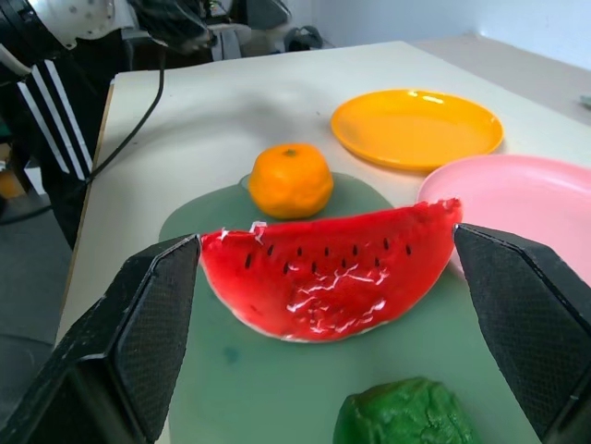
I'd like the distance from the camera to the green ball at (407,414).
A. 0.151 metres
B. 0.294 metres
A.
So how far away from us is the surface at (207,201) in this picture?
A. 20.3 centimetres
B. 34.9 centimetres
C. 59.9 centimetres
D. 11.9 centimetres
B.
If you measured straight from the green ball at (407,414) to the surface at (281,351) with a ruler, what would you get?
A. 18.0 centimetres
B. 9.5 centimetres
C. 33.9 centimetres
B.
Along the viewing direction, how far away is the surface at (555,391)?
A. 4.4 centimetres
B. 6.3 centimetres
B.
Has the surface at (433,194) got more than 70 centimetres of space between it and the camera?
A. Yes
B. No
B.
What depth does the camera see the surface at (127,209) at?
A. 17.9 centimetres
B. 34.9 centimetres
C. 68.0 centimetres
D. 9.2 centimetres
B.
